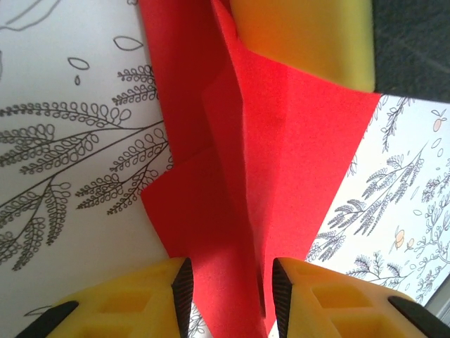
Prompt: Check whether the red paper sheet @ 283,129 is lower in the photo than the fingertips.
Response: no

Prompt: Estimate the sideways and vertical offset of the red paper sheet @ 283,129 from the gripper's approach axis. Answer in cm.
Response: right: 1.9, then up: 4.1

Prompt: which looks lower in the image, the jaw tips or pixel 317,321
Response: pixel 317,321

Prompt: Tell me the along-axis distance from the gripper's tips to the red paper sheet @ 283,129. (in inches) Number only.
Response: 1.1

